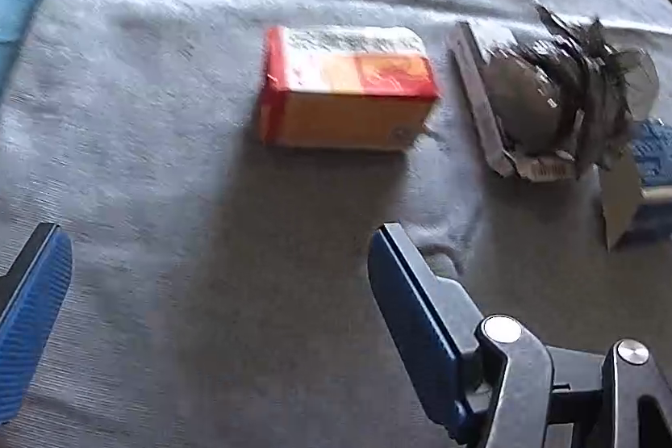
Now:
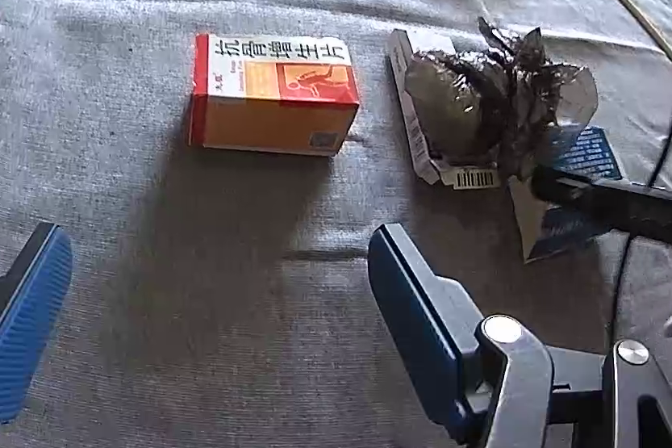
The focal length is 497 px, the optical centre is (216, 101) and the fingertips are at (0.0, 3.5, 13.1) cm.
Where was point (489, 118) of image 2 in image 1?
[568, 108]
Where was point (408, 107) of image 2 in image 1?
[479, 99]
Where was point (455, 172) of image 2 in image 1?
[530, 163]
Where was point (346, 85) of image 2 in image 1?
[425, 78]
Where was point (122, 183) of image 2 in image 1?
[194, 187]
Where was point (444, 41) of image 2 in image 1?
[504, 32]
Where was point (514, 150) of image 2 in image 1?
[594, 139]
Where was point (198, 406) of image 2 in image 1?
[285, 418]
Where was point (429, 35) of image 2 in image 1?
[491, 26]
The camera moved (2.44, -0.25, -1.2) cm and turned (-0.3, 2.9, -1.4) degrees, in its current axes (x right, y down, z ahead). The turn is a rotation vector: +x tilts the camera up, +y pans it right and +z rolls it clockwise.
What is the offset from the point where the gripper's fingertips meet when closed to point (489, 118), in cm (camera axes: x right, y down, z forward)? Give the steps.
Same point in image 1: (568, 108)
Lens distortion: too large to triangulate
Estimated depth ≈ 22.8 cm
Right of the camera ≈ 14.1 cm
Down from the camera ≈ 0.9 cm
Offset = (right, down, depth) - fingertips = (14.1, 0.9, 22.8) - (0.0, 3.5, 13.1) = (14.1, -2.6, 9.7) cm
Between the fingers? no
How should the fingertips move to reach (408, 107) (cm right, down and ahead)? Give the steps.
Same point in image 1: (479, 99)
Lens distortion: too large to triangulate
Estimated depth ≈ 28.3 cm
Right of the camera ≈ 11.6 cm
Down from the camera ≈ 0.4 cm
Offset = (right, down, depth) - fingertips = (11.6, 0.4, 28.3) - (0.0, 3.5, 13.1) = (11.6, -3.1, 15.2) cm
Between the fingers? no
